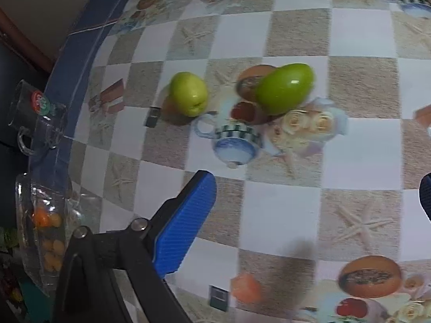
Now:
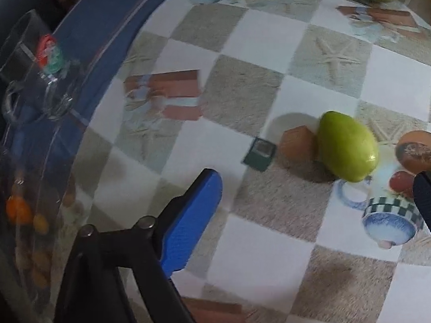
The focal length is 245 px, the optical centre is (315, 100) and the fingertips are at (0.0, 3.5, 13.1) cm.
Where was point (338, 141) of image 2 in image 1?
[173, 90]
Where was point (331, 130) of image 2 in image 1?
[173, 85]
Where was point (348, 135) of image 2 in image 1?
[177, 84]
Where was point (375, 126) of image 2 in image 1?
[219, 74]
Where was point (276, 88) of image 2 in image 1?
[160, 71]
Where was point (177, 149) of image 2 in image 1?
[115, 131]
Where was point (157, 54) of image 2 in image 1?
[101, 78]
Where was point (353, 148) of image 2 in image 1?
[178, 91]
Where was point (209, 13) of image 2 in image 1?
[124, 39]
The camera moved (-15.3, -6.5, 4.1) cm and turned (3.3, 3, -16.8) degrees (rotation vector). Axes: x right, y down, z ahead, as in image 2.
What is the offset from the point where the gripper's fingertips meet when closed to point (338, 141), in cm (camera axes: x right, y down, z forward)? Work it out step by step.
In image 1: (173, 90)
Lens distortion: too large to triangulate
Estimated depth ≈ 15.5 cm
Right of the camera = (x − centre x) × depth / focal length = (338 − 315) × 15.5 / 245 = 1.5 cm
Down from the camera = (y − centre y) × depth / focal length = (141 − 100) × 15.5 / 245 = 2.6 cm
Offset = (right, down, depth) − fingertips = (1.5, 2.6, 15.5) − (0.0, 3.5, 13.1) = (1.5, -0.9, 2.4) cm
Is that point where the fingertips would close? no
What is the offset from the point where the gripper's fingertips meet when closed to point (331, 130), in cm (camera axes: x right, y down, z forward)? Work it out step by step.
In image 1: (173, 85)
Lens distortion: too large to triangulate
Estimated depth ≈ 16.0 cm
Right of the camera = (x − centre x) × depth / focal length = (331 − 315) × 16.0 / 245 = 1.0 cm
Down from the camera = (y − centre y) × depth / focal length = (130 − 100) × 16.0 / 245 = 2.0 cm
Offset = (right, down, depth) − fingertips = (1.0, 2.0, 16.0) − (0.0, 3.5, 13.1) = (1.0, -1.5, 2.9) cm
Is that point where the fingertips would close? no
